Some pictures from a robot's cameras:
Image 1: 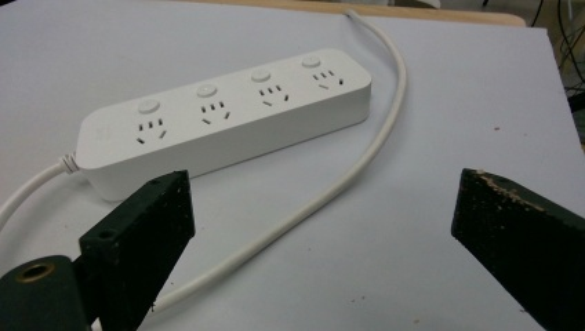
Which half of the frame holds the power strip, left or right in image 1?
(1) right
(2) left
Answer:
(2) left
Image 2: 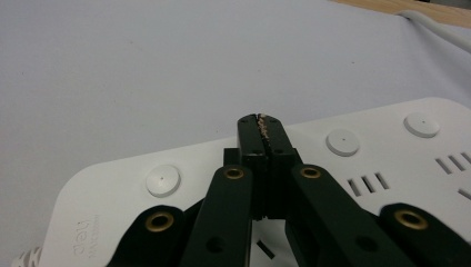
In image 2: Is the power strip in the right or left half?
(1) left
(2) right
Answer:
(2) right
